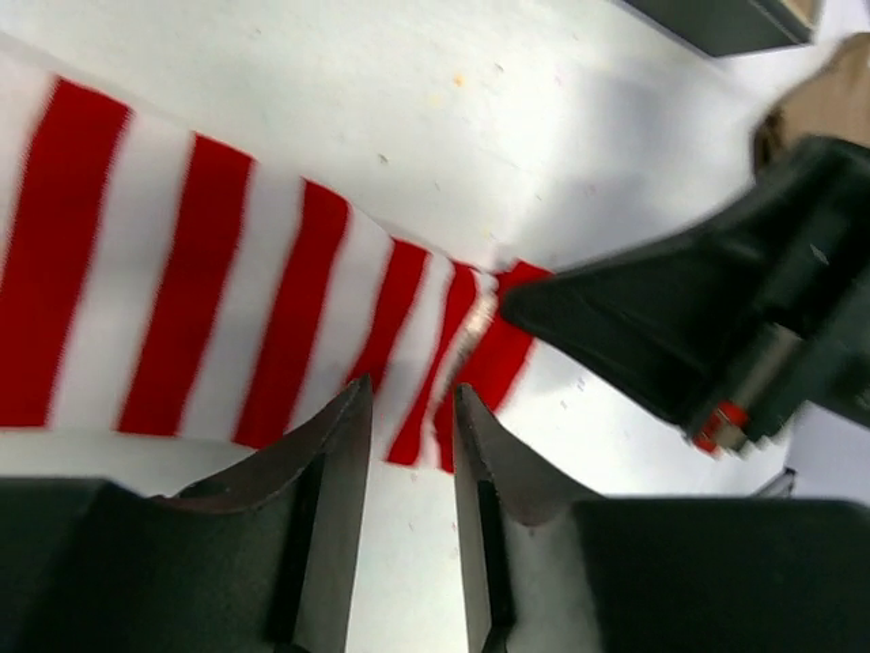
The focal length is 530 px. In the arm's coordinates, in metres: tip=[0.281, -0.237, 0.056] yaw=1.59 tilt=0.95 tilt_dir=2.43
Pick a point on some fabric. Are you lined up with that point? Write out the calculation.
Fabric: pixel (195, 291)
Where the gripper would land if it went straight down: (329, 359)
Error right in the image ≈ -0.041 m
Error up in the image ≈ 0.028 m
Image right, in the arm's axes = (cos(yaw), sin(yaw)) = (cos(1.59), sin(1.59)) = (-0.019, 1.000)
Image up, in the arm's axes = (-sin(yaw), cos(yaw)) = (-1.000, -0.019)
Move = error right × image right + error up × image up = -0.041 × (-0.019, 1.000) + 0.028 × (-1.000, -0.019) = (-0.027, -0.042) m
Goal = tip + move = (0.281, -0.237) + (-0.027, -0.042) = (0.254, -0.279) m
Distance to move = √((-0.027)² + (-0.042)²) = 0.050 m
Lined up (within 0.02 m)? 0.050 ≥ 0.02, so no
